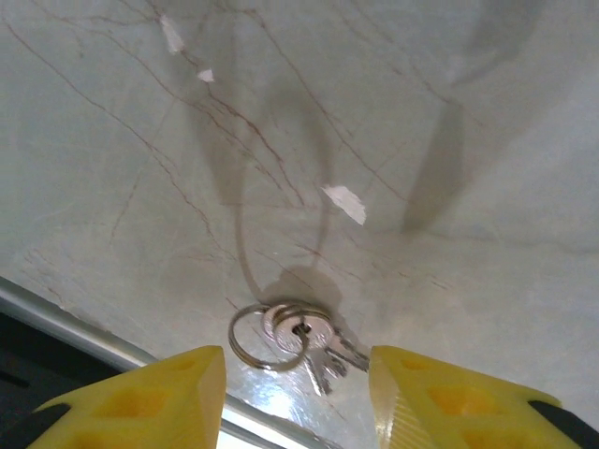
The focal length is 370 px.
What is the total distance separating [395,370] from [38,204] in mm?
88

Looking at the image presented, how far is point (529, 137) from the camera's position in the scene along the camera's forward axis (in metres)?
0.07

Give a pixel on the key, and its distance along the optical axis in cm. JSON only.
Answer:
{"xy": [314, 340], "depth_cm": 10.9}

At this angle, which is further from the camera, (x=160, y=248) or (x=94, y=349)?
(x=94, y=349)

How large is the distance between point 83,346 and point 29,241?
47mm

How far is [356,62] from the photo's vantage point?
0.197ft

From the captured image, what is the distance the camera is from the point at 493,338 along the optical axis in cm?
10.2

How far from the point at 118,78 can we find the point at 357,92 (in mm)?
42

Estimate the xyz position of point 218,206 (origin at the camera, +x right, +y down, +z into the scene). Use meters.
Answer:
(-0.017, -0.004, 0.081)

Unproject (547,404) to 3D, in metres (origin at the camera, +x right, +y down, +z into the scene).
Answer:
(0.044, 0.031, 0.063)

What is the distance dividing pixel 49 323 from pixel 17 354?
0.01 meters

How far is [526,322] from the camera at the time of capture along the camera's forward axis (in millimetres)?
97

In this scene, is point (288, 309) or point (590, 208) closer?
point (590, 208)

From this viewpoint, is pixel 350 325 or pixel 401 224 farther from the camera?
pixel 350 325

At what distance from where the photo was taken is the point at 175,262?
93 mm

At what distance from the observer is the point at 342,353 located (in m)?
0.11

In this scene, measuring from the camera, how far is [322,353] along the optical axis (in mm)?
113

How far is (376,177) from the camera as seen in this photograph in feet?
0.24

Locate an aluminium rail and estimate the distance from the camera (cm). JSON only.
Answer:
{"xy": [56, 313], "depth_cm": 11.1}
